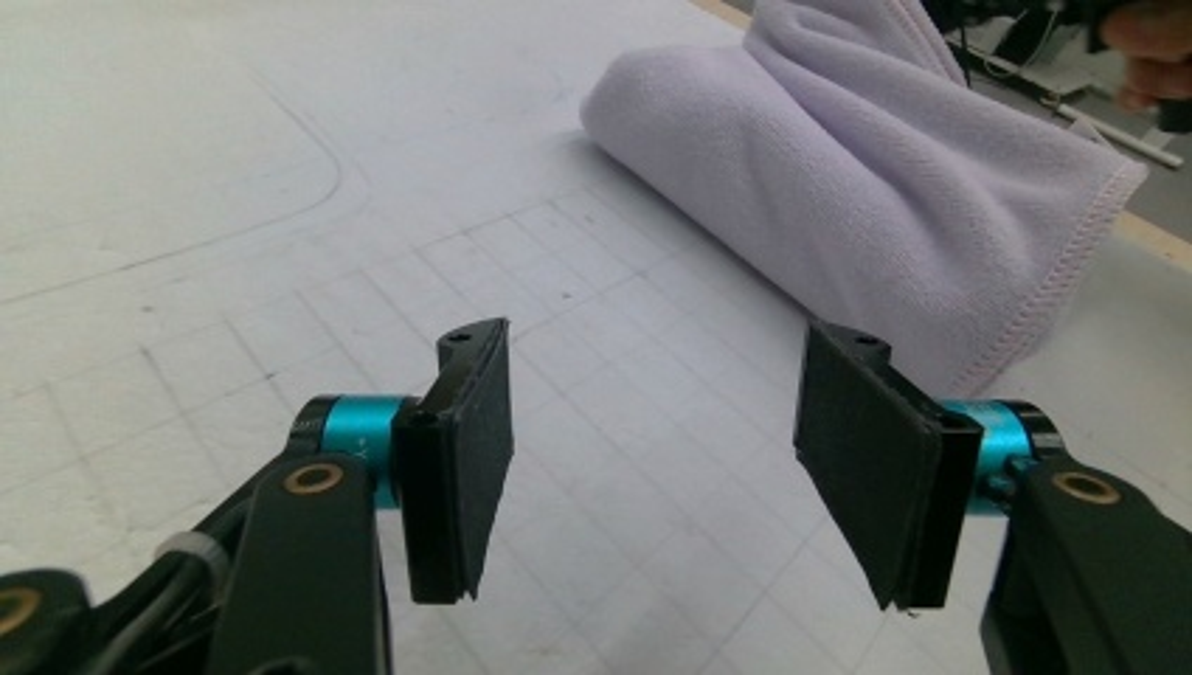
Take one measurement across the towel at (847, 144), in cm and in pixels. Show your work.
True size ≈ 15.1 cm
Endpoints: (716, 49), (1064, 301)
Size in pixels = √((1064 - 716)² + (301 - 49)²) = 430 px
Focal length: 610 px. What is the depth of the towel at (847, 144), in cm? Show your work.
Distance from the camera = focal length · true size / size in pixels = 610 · 15.1 / 430 = 21.4 cm
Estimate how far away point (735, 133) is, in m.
0.21
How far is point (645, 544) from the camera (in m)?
0.15
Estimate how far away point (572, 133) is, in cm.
27.5
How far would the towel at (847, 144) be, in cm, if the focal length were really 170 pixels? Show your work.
Distance from the camera = focal length · true size / size in pixels = 170 · 15.1 / 430 = 6.0 cm
